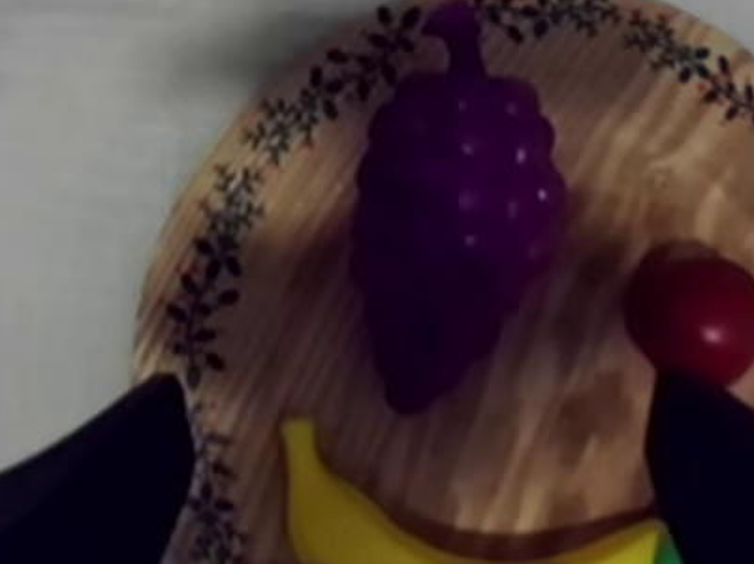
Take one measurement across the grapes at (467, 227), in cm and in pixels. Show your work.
Physical size ≈ 6.8 cm
Edge pixels: (358, 167), (544, 270)
Size in the image = sqrt((544 - 358)^2 + (270 - 167)^2) = 213 px
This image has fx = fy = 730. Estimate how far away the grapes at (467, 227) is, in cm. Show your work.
Distance from the camera = focal length * physical size / size in the image = 730 * 6.8 / 213 = 23.3 cm
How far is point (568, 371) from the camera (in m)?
0.276
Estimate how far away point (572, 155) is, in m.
0.278
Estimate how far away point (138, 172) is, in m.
0.252
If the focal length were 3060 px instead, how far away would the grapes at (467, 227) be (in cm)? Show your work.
Distance from the camera = focal length * physical size / size in the image = 3060 * 6.8 / 213 = 97.7 cm
